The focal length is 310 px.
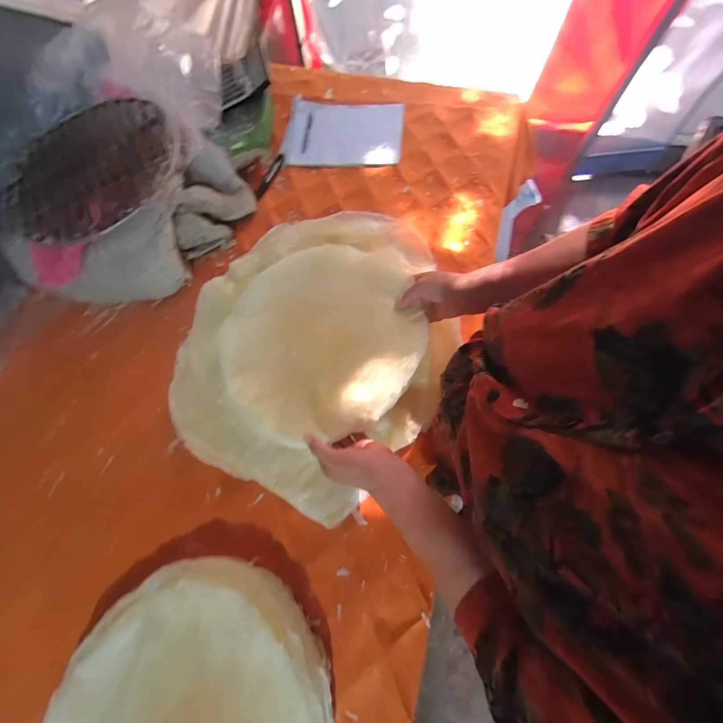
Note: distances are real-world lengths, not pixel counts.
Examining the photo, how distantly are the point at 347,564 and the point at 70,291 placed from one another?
2.390 ft

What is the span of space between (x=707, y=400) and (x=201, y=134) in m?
0.929

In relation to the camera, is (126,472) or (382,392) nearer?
(382,392)

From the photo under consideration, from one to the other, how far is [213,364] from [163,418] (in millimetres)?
148

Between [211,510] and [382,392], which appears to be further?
[211,510]

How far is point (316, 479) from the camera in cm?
52.6

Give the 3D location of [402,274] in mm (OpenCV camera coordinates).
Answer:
(73, -156, 553)

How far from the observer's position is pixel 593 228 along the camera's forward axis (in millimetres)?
379

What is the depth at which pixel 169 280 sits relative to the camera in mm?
651

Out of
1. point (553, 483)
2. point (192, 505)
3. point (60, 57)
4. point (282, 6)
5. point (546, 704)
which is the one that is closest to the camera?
point (553, 483)

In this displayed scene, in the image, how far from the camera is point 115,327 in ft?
2.157

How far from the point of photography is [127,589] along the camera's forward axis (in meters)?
0.481

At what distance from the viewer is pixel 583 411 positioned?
0.203 metres

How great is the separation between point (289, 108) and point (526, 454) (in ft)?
3.395

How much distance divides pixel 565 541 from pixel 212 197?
2.754ft

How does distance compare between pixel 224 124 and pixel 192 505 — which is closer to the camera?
pixel 192 505

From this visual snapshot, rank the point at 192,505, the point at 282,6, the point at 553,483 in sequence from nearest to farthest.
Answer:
the point at 553,483 < the point at 192,505 < the point at 282,6

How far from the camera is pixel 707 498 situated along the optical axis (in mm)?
130

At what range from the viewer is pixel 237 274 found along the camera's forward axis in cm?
63.9

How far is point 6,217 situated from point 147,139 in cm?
31.9

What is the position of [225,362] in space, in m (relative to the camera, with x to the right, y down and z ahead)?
(-0.245, 0.001, 0.562)

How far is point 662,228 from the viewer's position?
0.607 feet

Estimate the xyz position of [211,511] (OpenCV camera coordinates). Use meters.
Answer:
(-0.258, 0.257, 0.534)
